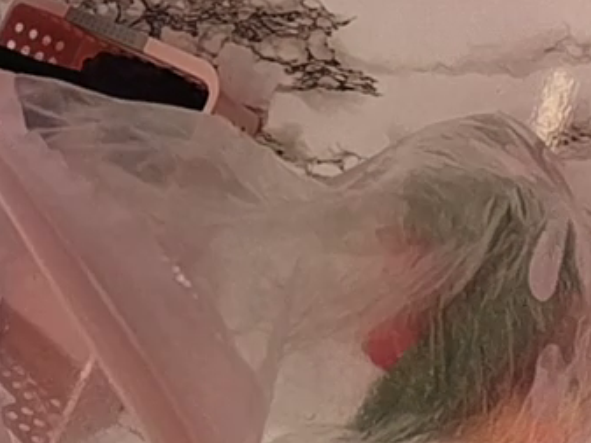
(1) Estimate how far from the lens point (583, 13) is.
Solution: 34.5 centimeters
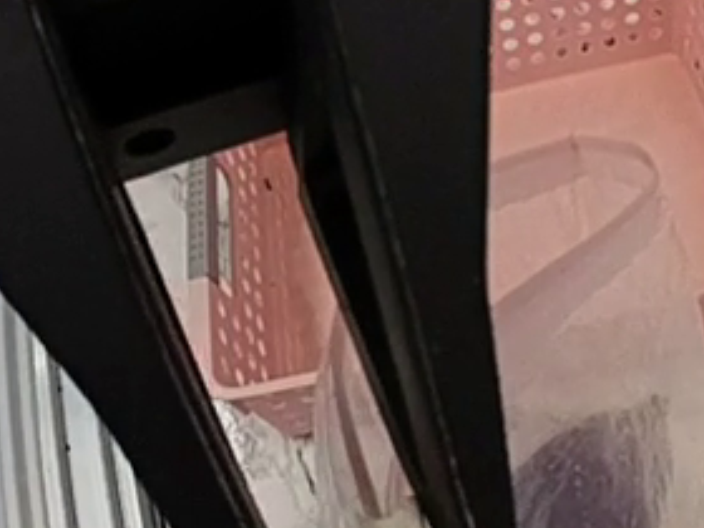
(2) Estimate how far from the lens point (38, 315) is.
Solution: 7.6 centimeters
